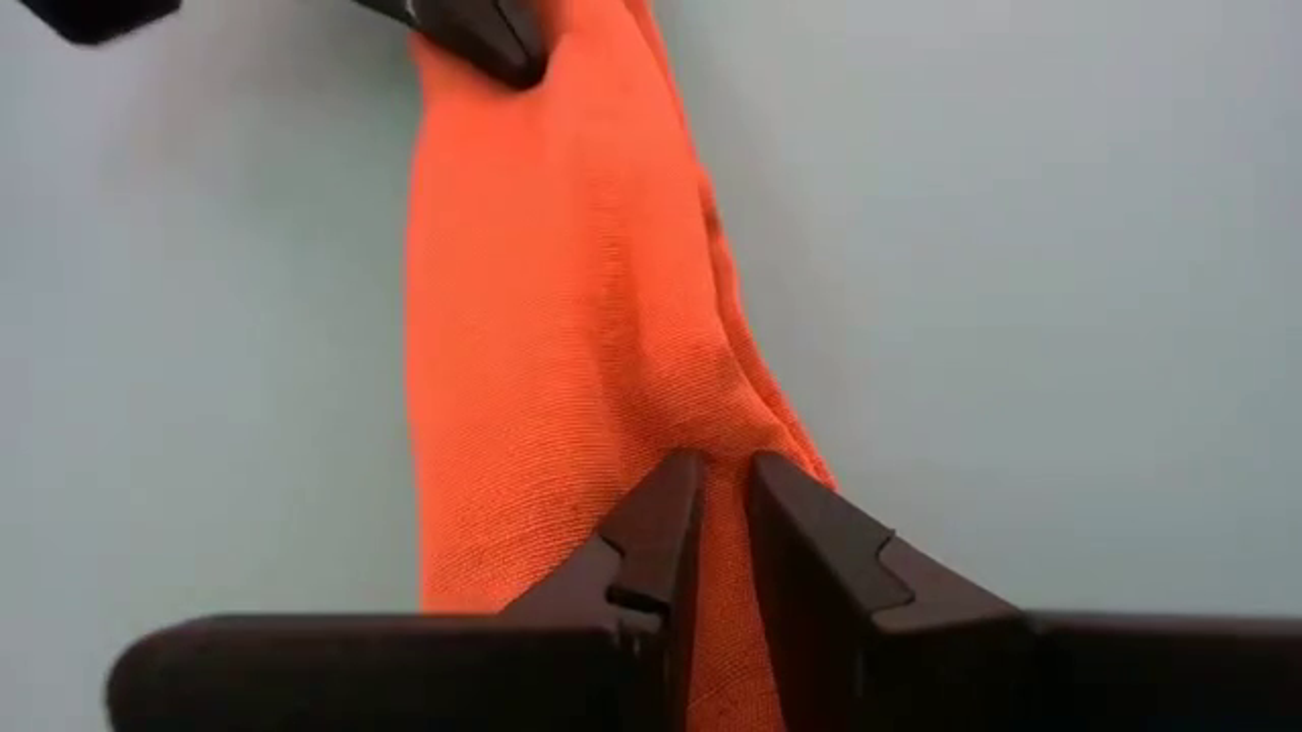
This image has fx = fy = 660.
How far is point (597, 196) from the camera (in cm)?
12.8
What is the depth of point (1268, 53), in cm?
13.9
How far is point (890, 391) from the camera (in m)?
0.129
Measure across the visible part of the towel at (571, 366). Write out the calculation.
Actual size ~ 7.0 cm
Endpoints: (407, 366), (763, 366)
Apparent size = 763 - 407 = 356 px
